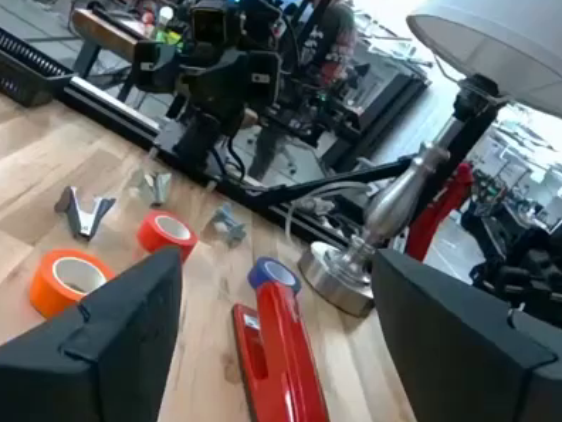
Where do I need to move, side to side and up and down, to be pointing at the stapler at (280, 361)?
right by 0.9 inches, then down by 7.9 inches
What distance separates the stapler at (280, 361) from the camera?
14.8 inches
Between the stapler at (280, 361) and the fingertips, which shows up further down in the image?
the stapler at (280, 361)
